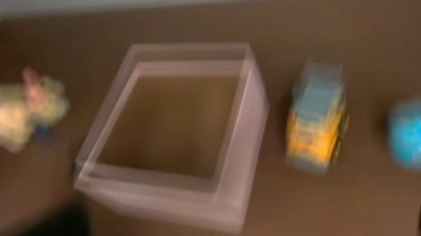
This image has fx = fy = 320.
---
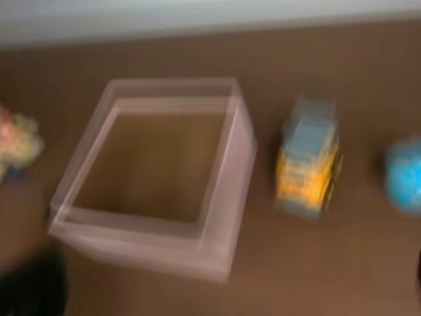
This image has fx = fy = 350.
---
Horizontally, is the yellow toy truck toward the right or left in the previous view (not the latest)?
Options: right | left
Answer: right
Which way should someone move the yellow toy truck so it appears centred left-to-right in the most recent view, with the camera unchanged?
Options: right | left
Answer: left
